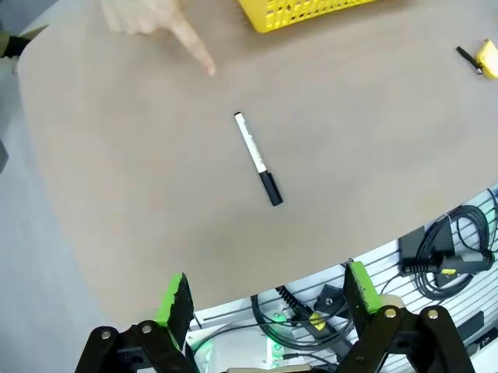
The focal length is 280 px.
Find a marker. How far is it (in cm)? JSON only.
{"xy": [267, 178], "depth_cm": 37.9}
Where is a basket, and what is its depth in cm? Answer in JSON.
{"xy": [268, 15], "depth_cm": 28.0}
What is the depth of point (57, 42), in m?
0.387
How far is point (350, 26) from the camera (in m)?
0.346
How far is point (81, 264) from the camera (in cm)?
44.2
